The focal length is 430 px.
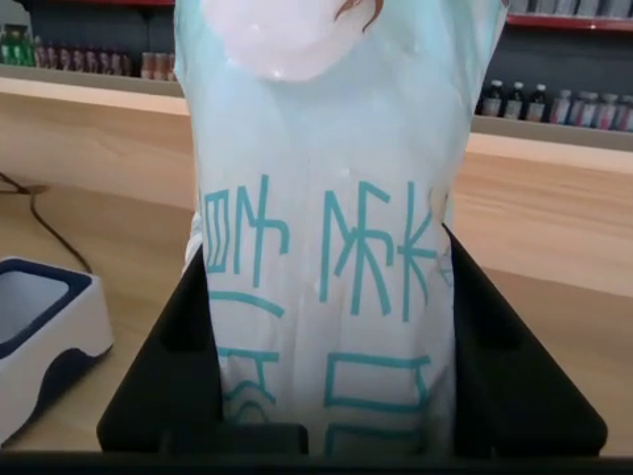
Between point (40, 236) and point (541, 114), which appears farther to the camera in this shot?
point (541, 114)

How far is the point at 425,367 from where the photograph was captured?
0.080 meters

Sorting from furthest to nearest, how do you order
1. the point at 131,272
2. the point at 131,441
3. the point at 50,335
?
the point at 131,272 > the point at 50,335 > the point at 131,441

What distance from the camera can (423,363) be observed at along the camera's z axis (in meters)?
0.080

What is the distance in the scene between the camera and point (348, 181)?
0.247 ft

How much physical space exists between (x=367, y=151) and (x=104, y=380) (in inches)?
12.39

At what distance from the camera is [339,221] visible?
7.6 cm

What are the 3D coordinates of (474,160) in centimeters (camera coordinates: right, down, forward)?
(16.7, -8.1, 46.6)

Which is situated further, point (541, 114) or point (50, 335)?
point (541, 114)

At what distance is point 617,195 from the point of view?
17.49 inches

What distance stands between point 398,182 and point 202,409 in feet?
0.167

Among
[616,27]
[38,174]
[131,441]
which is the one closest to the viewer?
[131,441]

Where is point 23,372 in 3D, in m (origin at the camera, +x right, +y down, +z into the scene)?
(-0.177, 0.082, 0.252)

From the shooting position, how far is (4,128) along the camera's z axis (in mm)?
651

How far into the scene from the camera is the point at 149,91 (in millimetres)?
471

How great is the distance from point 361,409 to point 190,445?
0.031 metres

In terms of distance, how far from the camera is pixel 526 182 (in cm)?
46.0

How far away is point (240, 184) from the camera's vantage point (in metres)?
0.078

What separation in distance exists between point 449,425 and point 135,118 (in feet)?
1.952

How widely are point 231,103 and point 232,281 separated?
3.2 cm

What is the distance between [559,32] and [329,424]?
76.06 inches

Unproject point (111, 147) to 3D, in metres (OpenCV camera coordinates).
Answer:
(-0.294, -0.130, 0.609)

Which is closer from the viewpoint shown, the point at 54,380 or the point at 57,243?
the point at 54,380
